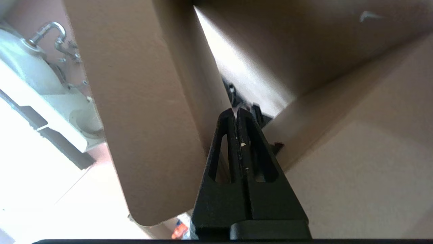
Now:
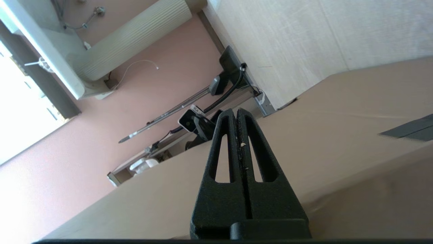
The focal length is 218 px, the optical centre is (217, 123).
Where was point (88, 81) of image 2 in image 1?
[91, 132]
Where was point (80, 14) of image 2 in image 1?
[79, 72]
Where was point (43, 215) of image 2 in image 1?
out of view
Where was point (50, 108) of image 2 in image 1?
[67, 163]
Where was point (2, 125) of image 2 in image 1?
[30, 186]
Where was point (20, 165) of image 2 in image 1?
[50, 221]
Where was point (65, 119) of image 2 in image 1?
[81, 170]
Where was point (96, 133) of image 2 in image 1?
[111, 177]
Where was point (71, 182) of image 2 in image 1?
[97, 229]
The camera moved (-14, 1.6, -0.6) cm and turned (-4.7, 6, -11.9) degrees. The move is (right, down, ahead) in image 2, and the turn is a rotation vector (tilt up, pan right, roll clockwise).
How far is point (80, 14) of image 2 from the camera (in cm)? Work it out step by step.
In image 1: (79, 72)
Lens distortion: small
Without the rotation = (79, 72) rotated by (4.7, -6, 11.9) degrees = (57, 15)
Parallax in x = 57 - 80 = -23 px
Pixels from centre = 57 - 217 = -160 px
Depth = (focal length * move right - pixels from centre * move ahead) / parallax = (218 * (-14) - (-160) * (-0.6)) / (-23) = (-3052 - 96) / (-23) = -3148 / (-23) = 136.9 cm
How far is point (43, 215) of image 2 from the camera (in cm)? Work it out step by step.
In image 1: out of view, so can't triangulate
Estimated depth: about 159.7 cm
